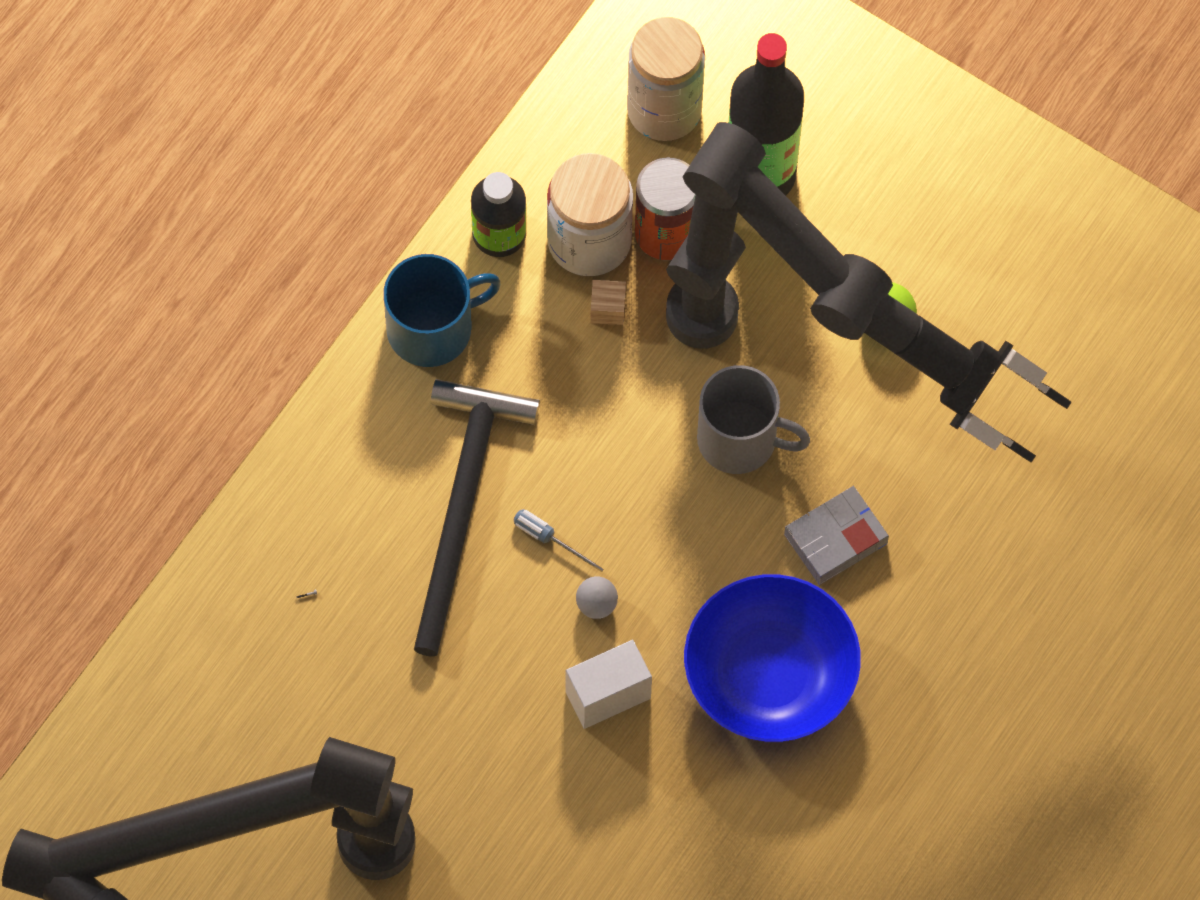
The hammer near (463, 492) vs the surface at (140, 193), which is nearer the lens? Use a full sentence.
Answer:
The nearer to the camera, of the hammer near (463, 492) and the surface at (140, 193), is the hammer near (463, 492).
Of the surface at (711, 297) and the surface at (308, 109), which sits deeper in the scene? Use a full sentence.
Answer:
When the surface at (711, 297) and the surface at (308, 109) are compared by camera distance, the farther is the surface at (308, 109).
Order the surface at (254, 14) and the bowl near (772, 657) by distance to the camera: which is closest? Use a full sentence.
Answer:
The surface at (254, 14) and the bowl near (772, 657) differ in depth, and the closer of them is the bowl near (772, 657).
